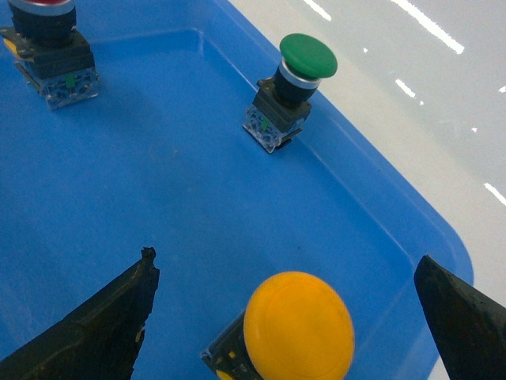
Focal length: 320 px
Where does the green button at (308, 55) sit, left or right, with respect to the gripper?
=> right
To line the hand up with the yellow cap at (299, 338), how far left or right, and how far up or down?
=> 0.004 m right, then 0.016 m down
Where along the depth axis is the green button at (308, 55), counting from the camera?
=> 0.189 m
What vertical correction in the tool frame aligns the tool tip with the green button at (308, 55)?
=> 0.049 m up
